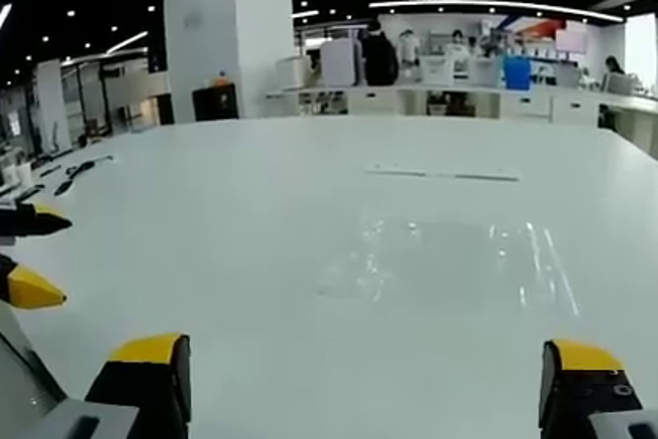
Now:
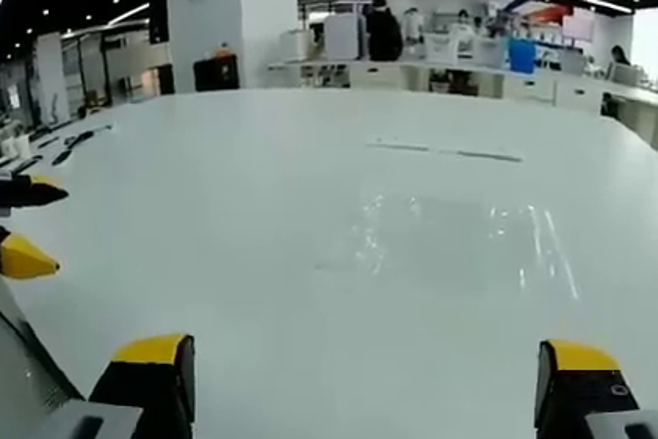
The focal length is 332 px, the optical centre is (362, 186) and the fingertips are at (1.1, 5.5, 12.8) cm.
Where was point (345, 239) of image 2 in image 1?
[344, 265]
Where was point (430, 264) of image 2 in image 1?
[430, 287]
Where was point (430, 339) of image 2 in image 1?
[430, 360]
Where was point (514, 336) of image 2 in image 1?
[515, 353]
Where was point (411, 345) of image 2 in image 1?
[411, 367]
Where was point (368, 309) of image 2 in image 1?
[369, 333]
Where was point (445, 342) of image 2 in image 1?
[446, 362]
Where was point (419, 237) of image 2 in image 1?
[419, 260]
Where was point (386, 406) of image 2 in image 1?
[385, 425]
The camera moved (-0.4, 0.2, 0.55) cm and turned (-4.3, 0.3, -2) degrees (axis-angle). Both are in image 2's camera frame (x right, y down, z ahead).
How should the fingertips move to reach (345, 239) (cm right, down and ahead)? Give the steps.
In image 1: (344, 265)
Lens distortion: small
Without the rotation = (344, 265) rotated by (4.3, -0.3, 2) degrees = (340, 238)
Shift in x = 340 - 345 = -5 px, too small to triangulate
Depth ~ 35.2 cm
Right of the camera = (x - centre x) * depth / focal length = (345 - 362) * 35.2 / 332 = -1.8 cm
Down from the camera = (y - centre y) * depth / focal length = (239 - 186) * 35.2 / 332 = 5.6 cm
Offset = (right, down, depth) - fingertips = (-1.8, 5.6, 35.2) - (1.1, 5.5, 12.8) = (-2.9, 0.1, 22.4) cm
Between the fingers? no
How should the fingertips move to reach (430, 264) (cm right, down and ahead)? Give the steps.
In image 1: (430, 287)
Lens distortion: small
Without the rotation = (430, 287) rotated by (4.3, -0.3, 2) degrees = (424, 262)
Shift in x = 424 - 430 = -6 px, too small to triangulate
Depth ~ 31.3 cm
Right of the camera ~ 6.5 cm
Down from the camera ~ 7.6 cm
Offset = (right, down, depth) - fingertips = (6.5, 7.6, 31.3) - (1.1, 5.5, 12.8) = (5.4, 2.1, 18.5) cm
Between the fingers? no
